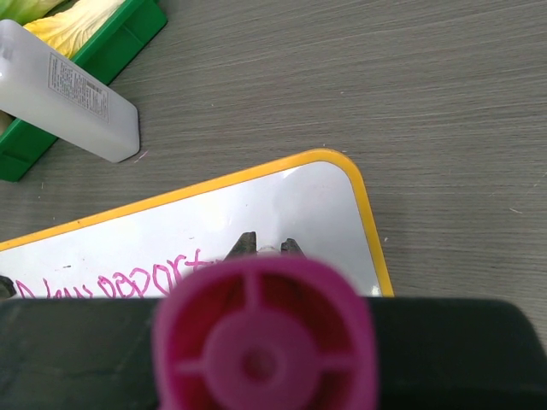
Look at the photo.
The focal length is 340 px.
Relative to the camera, the spot at pixel (307, 178) sits at a depth of 165 mm.
Between the spot at pixel (522, 214) and the spot at pixel (98, 224), the lens is nearest to the spot at pixel (98, 224).
Relative to the camera, the spot at pixel (432, 255) sits at a depth of 259 mm.
Relative to the camera, the spot at pixel (311, 82) is deeper than the spot at pixel (415, 228) by 77 mm.
The camera sees the spot at pixel (435, 244) at a depth of 260 mm.
